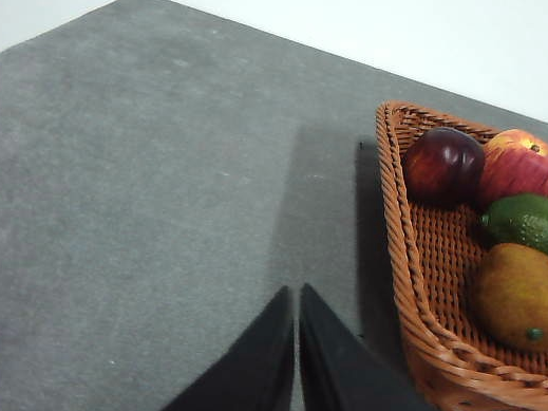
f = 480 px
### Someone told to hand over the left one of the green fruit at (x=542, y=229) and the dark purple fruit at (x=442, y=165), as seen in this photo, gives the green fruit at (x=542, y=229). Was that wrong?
yes

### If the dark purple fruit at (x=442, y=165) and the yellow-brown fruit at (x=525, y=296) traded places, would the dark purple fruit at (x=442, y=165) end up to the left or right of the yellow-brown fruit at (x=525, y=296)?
right

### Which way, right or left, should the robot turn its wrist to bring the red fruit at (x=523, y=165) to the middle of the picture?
right

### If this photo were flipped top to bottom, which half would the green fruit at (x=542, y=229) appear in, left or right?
right

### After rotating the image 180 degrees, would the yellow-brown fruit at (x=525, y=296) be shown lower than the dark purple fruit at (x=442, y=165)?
no

